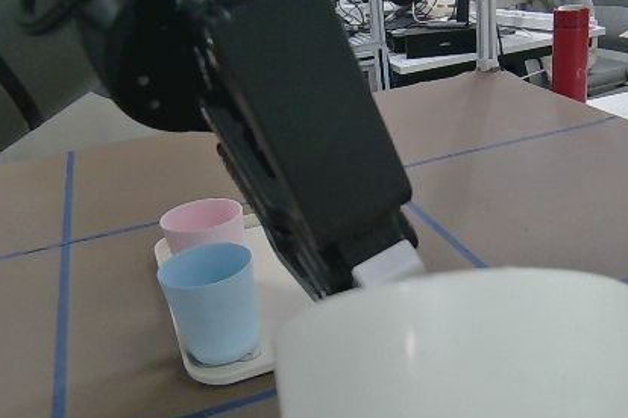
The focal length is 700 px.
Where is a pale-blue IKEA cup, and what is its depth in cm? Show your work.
Position in the image: (225, 338)
Edges: (201, 245), (218, 363)
Span in pixels = sqrt((218 - 201)^2 + (363 - 245)^2) = 119 px
Real span: about 10.6 cm
Distance from the camera = focal length * real span / span in pixels = 700 * 10.6 / 119 = 62.4 cm
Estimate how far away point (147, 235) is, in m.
0.842
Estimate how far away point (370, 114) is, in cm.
18.7
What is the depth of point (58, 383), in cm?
59.1
